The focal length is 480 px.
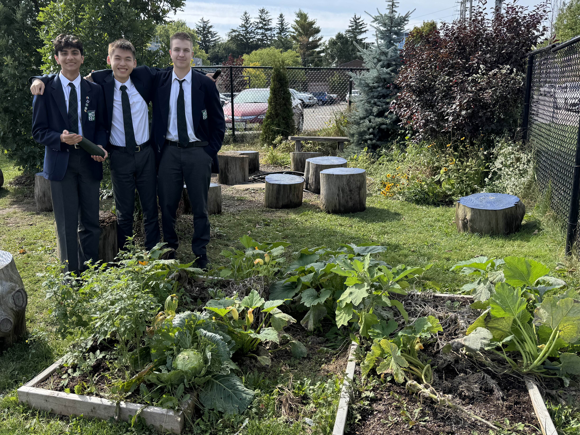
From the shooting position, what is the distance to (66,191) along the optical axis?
13.1 ft

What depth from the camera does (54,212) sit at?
159 inches

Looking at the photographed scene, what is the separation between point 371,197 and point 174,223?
4087 millimetres

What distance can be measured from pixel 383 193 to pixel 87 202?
5.06m

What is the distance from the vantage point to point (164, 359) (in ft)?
9.54

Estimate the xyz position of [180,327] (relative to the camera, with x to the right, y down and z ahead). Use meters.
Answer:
(-0.68, 0.68, 2.94)

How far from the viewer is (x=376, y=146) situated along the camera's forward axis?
33.5 ft

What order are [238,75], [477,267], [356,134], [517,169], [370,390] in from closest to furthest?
[370,390]
[477,267]
[517,169]
[356,134]
[238,75]

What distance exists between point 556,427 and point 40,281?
431 centimetres

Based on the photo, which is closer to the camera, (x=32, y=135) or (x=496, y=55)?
(x=32, y=135)

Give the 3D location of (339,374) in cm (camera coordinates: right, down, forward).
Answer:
(32, 100, 309)

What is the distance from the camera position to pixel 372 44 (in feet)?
34.5

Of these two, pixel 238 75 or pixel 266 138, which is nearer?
pixel 266 138

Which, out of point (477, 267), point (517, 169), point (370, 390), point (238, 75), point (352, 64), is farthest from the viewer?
point (352, 64)

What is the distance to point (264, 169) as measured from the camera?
10.4 m

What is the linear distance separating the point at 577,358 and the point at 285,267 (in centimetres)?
223

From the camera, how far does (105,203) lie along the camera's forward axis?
286 inches

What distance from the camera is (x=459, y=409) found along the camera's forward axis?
105 inches

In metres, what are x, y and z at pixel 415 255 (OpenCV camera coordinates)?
(1.33, 0.41, 5.21)

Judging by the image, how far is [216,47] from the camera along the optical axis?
253ft

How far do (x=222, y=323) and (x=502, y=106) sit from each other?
648cm

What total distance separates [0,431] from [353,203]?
17.3 feet

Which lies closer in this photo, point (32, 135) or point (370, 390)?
point (370, 390)
